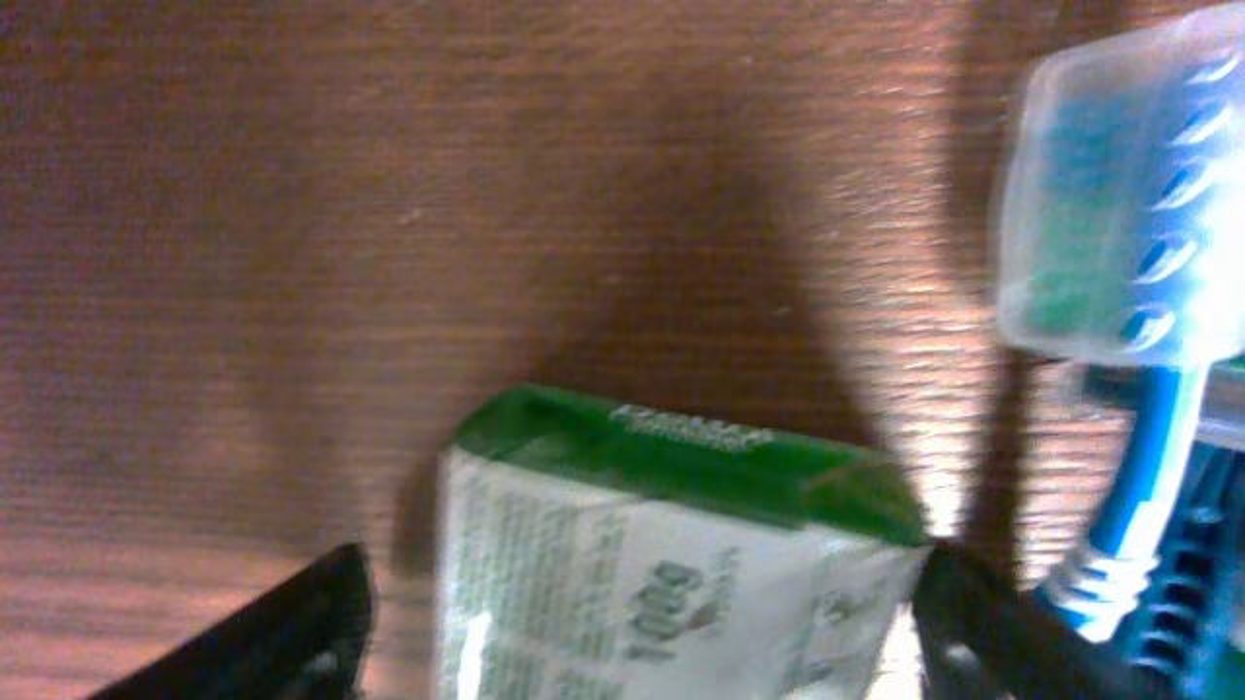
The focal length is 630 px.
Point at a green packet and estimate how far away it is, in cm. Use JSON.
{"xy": [681, 553], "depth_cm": 6.7}
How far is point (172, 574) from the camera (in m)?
0.105
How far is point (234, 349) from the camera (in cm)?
9.6
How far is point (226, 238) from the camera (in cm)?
9.2
